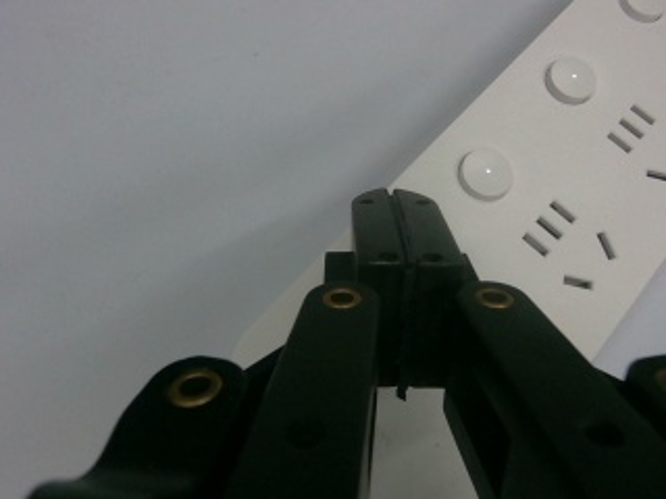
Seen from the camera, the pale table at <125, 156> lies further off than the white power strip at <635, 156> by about 3 centimeters.
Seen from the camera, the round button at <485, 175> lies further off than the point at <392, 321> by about 4 centimeters.
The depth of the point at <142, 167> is 15 centimeters.
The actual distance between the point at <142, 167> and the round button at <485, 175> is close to 11 centimeters.
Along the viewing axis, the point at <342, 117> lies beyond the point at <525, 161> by 4 centimeters.
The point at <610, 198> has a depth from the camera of 12 centimeters.
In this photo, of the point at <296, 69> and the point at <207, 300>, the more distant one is the point at <296, 69>.
